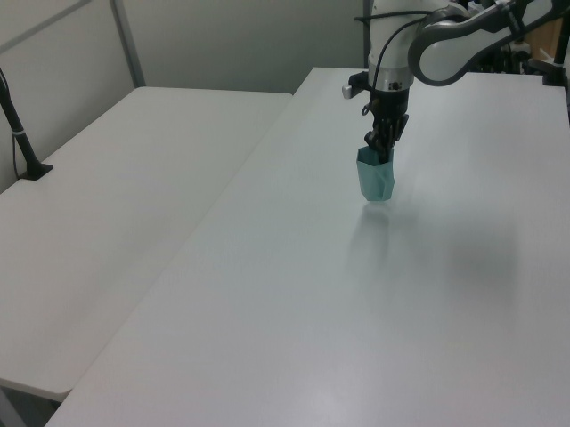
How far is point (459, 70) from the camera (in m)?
0.89
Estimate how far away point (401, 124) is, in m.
1.15
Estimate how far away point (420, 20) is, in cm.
95.3
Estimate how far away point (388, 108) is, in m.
1.06
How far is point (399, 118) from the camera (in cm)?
110.9
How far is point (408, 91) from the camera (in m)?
1.05
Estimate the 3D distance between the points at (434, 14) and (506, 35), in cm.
14.3
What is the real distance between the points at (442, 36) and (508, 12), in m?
0.10
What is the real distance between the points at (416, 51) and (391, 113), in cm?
18.6
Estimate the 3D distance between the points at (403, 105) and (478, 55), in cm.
21.3
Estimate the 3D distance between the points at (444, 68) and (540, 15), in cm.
15.4
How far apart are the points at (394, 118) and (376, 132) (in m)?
0.06
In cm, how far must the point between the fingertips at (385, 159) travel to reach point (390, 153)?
2.1
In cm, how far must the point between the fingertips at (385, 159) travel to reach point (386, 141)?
6.3
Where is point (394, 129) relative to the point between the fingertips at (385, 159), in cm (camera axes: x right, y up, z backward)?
1.0, 5.7, 5.5
